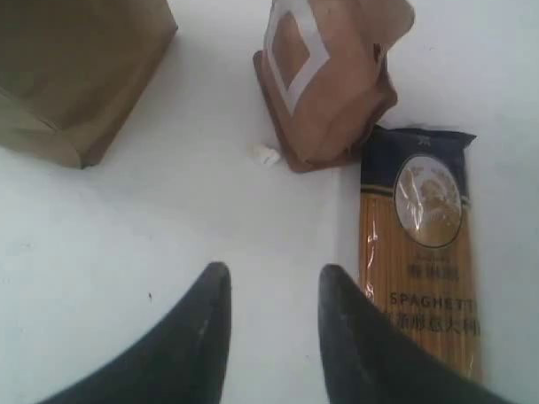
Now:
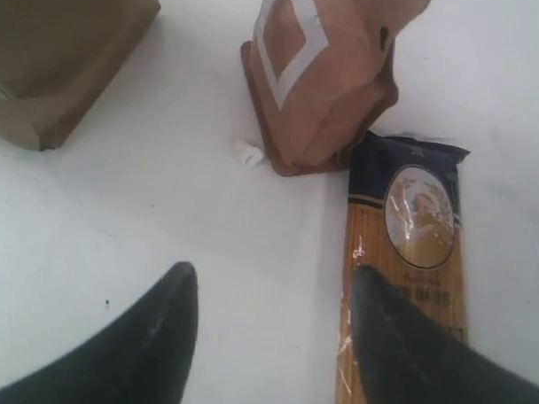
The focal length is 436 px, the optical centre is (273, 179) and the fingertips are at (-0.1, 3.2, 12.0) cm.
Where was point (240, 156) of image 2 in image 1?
[258, 158]
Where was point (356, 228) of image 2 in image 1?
[369, 215]
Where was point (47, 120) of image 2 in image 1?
[87, 141]
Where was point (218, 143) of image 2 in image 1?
[238, 148]
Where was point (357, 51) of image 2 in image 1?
[355, 63]
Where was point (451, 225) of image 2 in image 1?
[459, 206]
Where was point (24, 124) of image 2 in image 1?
[67, 148]
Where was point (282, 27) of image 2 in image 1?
[288, 42]
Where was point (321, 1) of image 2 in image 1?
[321, 19]
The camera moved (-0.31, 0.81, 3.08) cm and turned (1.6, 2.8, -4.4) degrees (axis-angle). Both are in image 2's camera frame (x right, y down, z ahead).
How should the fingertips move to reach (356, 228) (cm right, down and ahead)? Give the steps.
Same point in image 1: (369, 215)
Lens distortion: small
With the camera's turn undone = (369, 215) rotated by (-1.6, -2.8, 4.4) degrees = (344, 233)
Parallax in x = 344 − 356 = -12 px
Pixels from centre = 344 − 273 = 71 px
Depth = (focal length × move right − pixels from centre × move ahead) ÷ parallax = (436 × (-0.31) − 71 × 3.08) ÷ (-12) = (-135.16 − 218.68) ÷ (-12) = -353.84 ÷ (-12) = 29.5 cm
Right of the camera = (x − centre x) × depth ÷ focal length = (356 − 273) × 29.5 ÷ 436 = 5.6 cm
Down from the camera = (y − centre y) × depth ÷ focal length = (228 − 179) × 29.5 ÷ 436 = 3.3 cm
From the fingertips = (right, down, depth) − fingertips = (5.6, 3.3, 29.5) − (-0.1, 3.2, 12.0) = (5.7, 0.1, 17.5) cm
Would the fingertips close on that exact spot? no
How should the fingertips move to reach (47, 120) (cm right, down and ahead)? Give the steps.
Same point in image 1: (87, 141)
Lens distortion: small
With the camera's turn undone = (87, 141) rotated by (-1.6, -2.8, 4.4) degrees = (65, 137)
Parallax in x = 65 − 47 = 18 px
Pixels from centre = 65 − 273 = -208 px
Depth = (focal length × move right − pixels from centre × move ahead) ÷ parallax = (436 × (-0.31) − (-208) × 3.08) ÷ 18 = (-135.16 − (-640.64)) ÷ 18 = 505.48 ÷ 18 = 28.1 cm
Right of the camera ≈ -14.4 cm
Down from the camera ≈ -3.8 cm
From the fingertips = (right, down, depth) − fingertips = (-14.4, -3.8, 28.1) − (-0.1, 3.2, 12.0) = (-14.3, -7.0, 16.1) cm
Would the fingertips close on that exact spot? no
